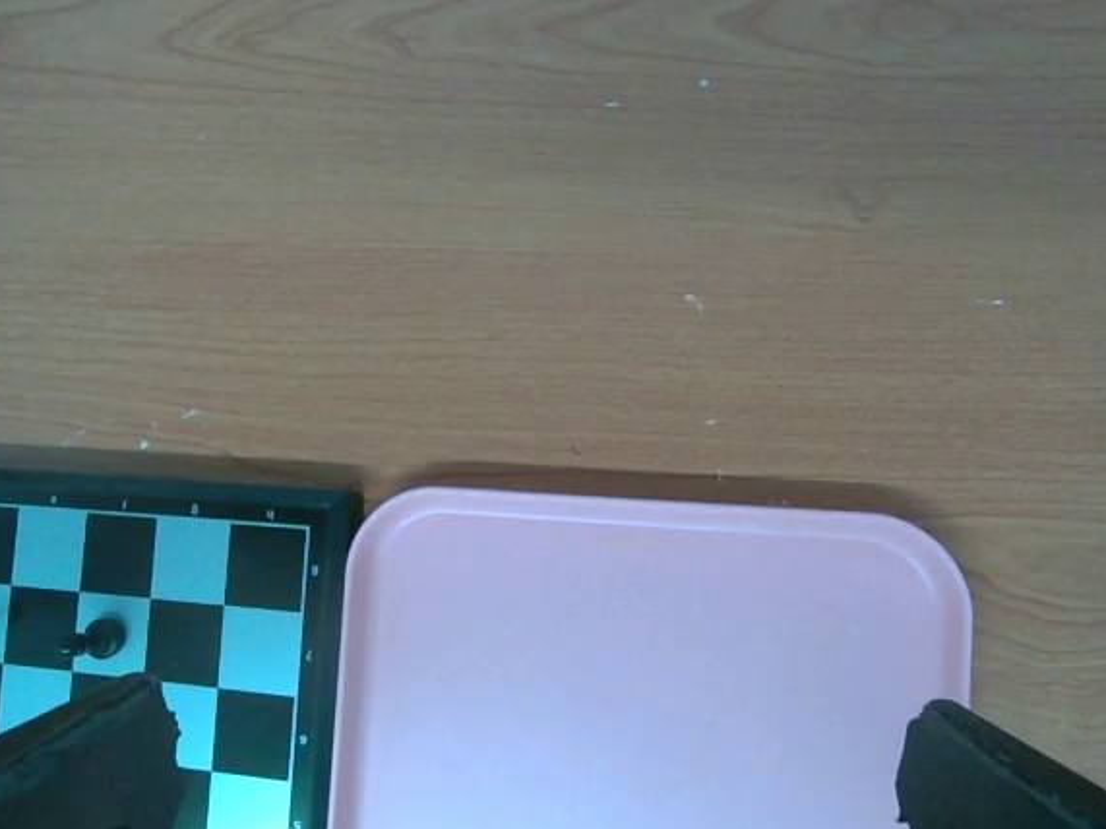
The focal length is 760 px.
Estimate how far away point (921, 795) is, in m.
0.086
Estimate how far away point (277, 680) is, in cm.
28.6
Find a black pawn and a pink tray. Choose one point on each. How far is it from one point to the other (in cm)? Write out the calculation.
Black pawn: pixel (101, 640), depth ≈ 29.2 cm
Pink tray: pixel (626, 715), depth ≈ 27.8 cm
Difference across the image ≈ 20.3 cm
Depth difference = 29.2 − 27.8 = 1.4 cm
Straight-line distance = √(difference across the image² + depth difference²) = √(20.3² + 1.4²) = 20.3 cm
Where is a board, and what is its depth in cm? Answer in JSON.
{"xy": [217, 576], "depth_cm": 29.2}
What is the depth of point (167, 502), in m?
0.297
